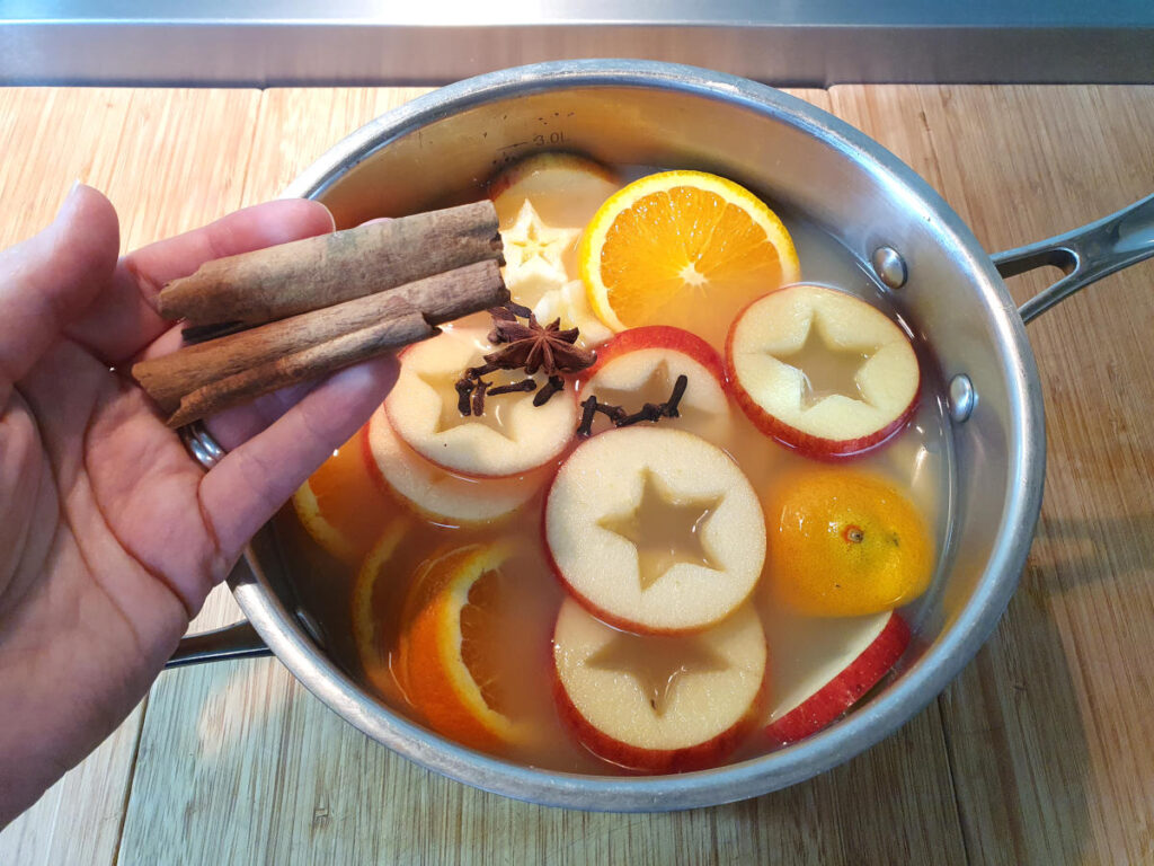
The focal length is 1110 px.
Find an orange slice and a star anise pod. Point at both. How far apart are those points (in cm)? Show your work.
Orange slice: at (682, 254), depth ≈ 31.9 cm
Star anise pod: at (534, 344), depth ≈ 29.8 cm
Offset in the image plane ≈ 5.0 cm
Depth offset = 31.9 − 29.8 = 2.1 cm
Straight-line distance = √(offset in the image plane² + depth offset²) = √(5.0² + 2.1²) = 5.4 cm
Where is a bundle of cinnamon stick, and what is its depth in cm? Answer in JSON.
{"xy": [320, 305], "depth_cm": 26.7}
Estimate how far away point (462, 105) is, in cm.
30.6
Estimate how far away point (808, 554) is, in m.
0.282
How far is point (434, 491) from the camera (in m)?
0.292
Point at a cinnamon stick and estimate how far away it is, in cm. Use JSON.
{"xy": [313, 343], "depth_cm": 25.9}
